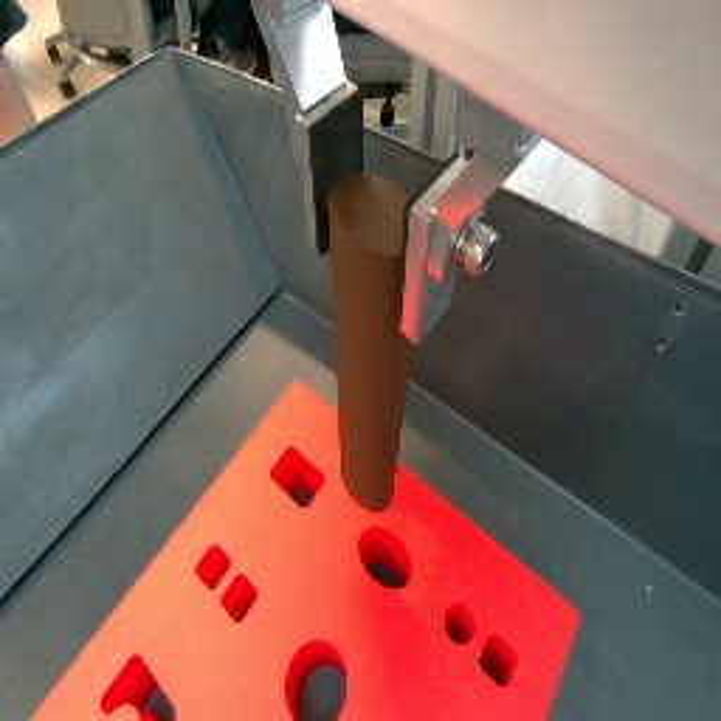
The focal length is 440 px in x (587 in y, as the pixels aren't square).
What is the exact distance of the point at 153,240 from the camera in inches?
16.09

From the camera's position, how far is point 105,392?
1.217 ft

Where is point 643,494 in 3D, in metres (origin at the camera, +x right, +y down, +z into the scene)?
(0.207, 0.072, 0.309)

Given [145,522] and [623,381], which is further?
[145,522]

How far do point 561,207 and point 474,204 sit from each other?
359 mm

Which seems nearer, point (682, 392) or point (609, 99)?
point (609, 99)

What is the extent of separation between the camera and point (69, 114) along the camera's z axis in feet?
1.277

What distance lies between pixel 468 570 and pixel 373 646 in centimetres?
6.9

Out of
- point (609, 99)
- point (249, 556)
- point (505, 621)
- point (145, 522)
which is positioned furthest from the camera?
point (145, 522)

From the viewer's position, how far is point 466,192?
0.106 m

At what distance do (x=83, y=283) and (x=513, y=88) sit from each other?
0.399m

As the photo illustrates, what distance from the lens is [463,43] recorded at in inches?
2.86

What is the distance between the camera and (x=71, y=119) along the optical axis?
1.270 feet

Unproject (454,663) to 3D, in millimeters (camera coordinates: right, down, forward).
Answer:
(58, 129, 247)

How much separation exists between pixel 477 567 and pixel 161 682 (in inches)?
7.60

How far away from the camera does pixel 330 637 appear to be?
257 millimetres

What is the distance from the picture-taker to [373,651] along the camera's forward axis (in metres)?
0.252

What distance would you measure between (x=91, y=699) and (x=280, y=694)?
0.108 m

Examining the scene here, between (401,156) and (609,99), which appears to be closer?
(609,99)

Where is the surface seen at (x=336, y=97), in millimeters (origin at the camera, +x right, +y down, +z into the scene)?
(-5, -59, 131)

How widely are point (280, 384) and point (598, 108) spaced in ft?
1.196

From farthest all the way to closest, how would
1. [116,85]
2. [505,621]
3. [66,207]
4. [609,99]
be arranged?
[116,85]
[66,207]
[505,621]
[609,99]

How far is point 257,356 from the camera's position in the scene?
427 mm
